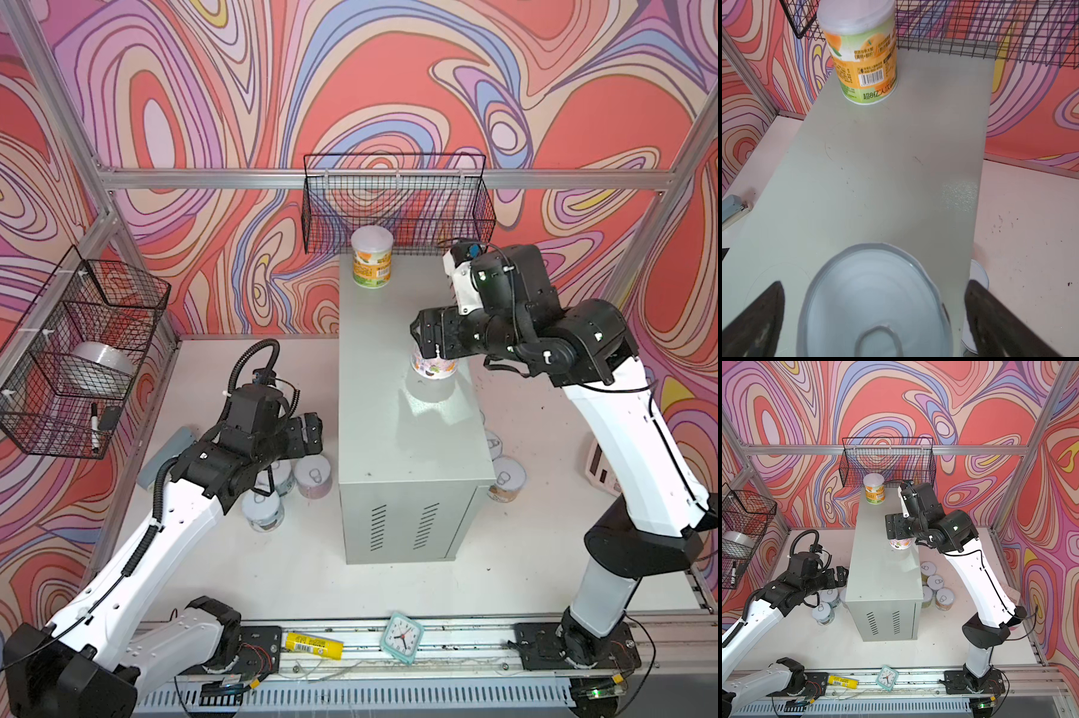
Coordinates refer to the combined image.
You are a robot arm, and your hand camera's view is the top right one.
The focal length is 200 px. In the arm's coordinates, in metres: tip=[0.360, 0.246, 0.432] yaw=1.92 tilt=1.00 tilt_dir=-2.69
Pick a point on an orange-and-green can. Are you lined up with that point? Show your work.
Orange-and-green can: pixel (864, 55)
Where the gripper would land, going straight down: (883, 295)
Error right in the image ≈ -0.006 m
Error up in the image ≈ 0.194 m
Image right, in the arm's axes = (cos(yaw), sin(yaw)) = (cos(1.92), sin(1.92)) = (-0.342, 0.940)
Image up, in the arm's axes = (-sin(yaw), cos(yaw)) = (-0.940, -0.342)
Move = error right · image right + error up · image up = -0.006 · (-0.342, 0.940) + 0.194 · (-0.940, -0.342) = (-0.180, -0.072) m
Target = tip + move = (0.360, 0.246) + (-0.180, -0.072) = (0.180, 0.174) m
Length of the move = √((-0.180)² + (-0.072)²) = 0.194 m
Lined up (within 0.02 m)? 0.194 ≥ 0.02, so no
